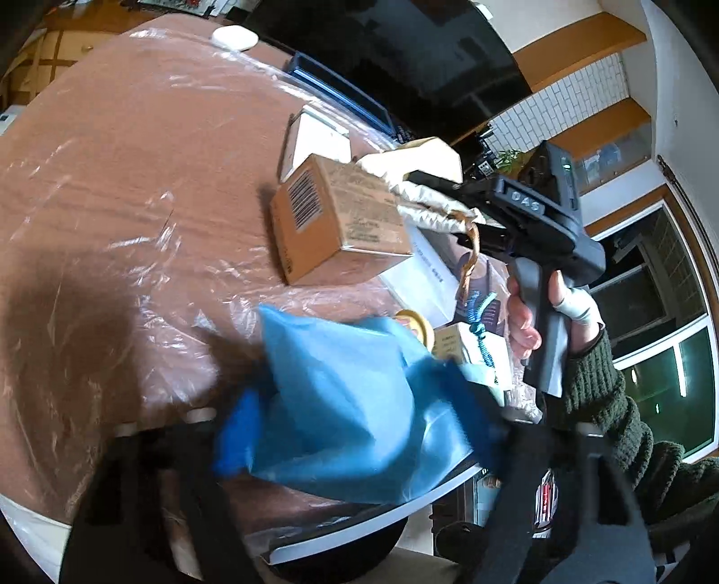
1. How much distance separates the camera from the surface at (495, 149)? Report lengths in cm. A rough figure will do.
~177 centimeters
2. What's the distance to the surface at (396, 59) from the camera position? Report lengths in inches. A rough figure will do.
~35 inches
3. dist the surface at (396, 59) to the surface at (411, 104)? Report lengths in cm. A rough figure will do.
~27 centimeters
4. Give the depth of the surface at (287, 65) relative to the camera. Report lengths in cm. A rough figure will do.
~25 centimeters
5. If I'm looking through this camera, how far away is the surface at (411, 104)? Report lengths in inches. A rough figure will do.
~44 inches
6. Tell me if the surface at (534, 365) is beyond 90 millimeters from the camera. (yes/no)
Yes
